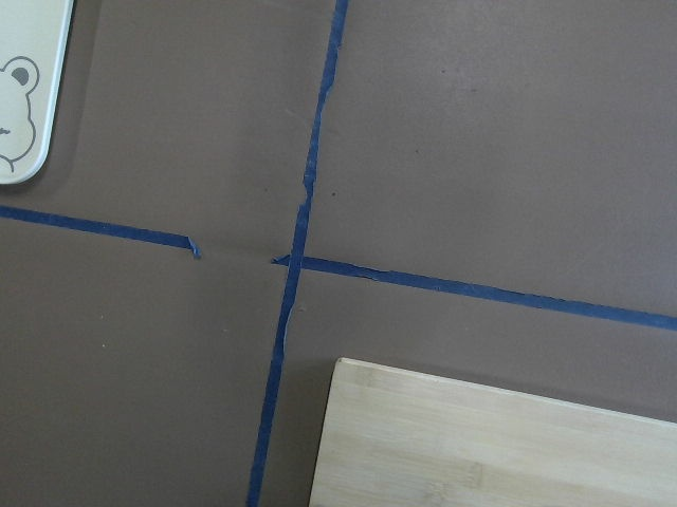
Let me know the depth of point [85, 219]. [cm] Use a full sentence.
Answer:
The camera is separated from point [85, 219] by 40.6 centimeters.
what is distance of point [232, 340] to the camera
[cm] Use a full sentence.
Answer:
The image puts point [232, 340] at a depth of 39.3 centimeters.
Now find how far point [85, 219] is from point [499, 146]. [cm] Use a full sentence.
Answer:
Measured point to point, point [499, 146] and point [85, 219] are 34.3 centimeters apart.
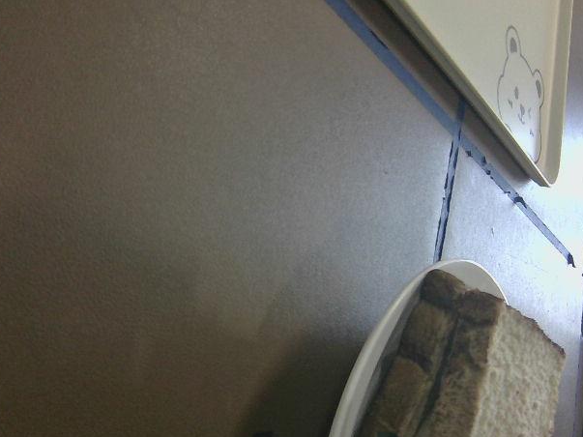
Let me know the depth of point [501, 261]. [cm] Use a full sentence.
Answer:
The camera is separated from point [501, 261] by 34.7 centimeters.
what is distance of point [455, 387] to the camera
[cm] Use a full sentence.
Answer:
The image puts point [455, 387] at a depth of 17.1 centimeters.
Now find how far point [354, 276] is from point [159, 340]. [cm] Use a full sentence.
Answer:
Measured point to point, point [159, 340] and point [354, 276] are 10.2 centimeters apart.
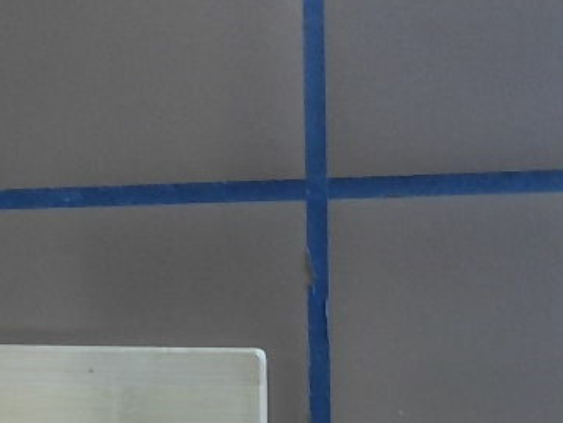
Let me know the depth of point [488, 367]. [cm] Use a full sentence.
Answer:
The camera is separated from point [488, 367] by 32.8 centimeters.
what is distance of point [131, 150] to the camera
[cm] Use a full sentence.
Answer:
The image puts point [131, 150] at a depth of 36.3 centimeters.
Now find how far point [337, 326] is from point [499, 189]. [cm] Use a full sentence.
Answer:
Measured point to point, point [499, 189] and point [337, 326] are 9.8 centimeters apart.
